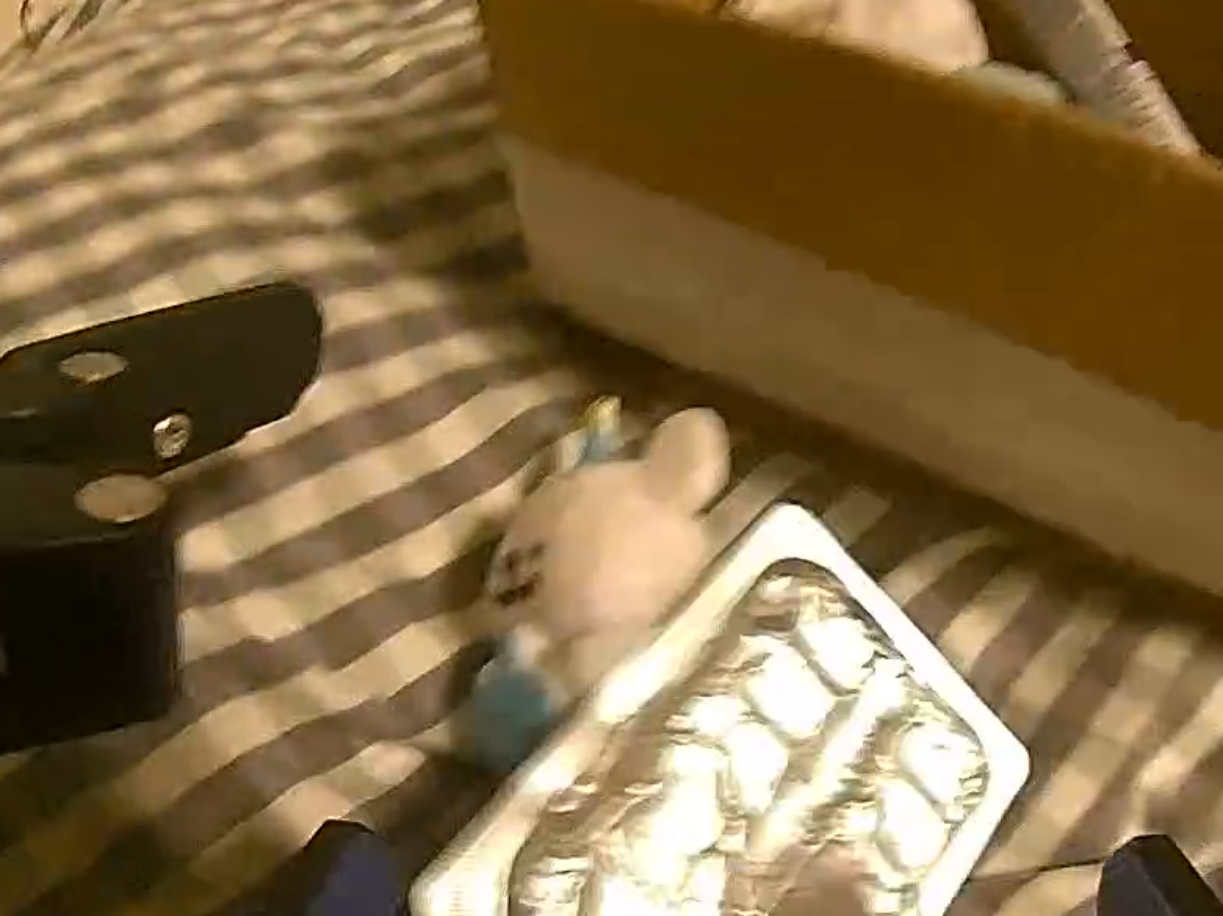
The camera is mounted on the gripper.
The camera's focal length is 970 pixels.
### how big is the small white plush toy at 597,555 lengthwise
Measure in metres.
0.071 m.

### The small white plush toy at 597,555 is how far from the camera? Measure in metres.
0.162 m.

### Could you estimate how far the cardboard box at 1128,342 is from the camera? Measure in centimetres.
14.2 cm.

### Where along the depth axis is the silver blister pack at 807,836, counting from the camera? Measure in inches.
6.0 in.

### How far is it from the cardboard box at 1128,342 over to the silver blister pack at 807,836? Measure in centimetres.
9.4 cm.

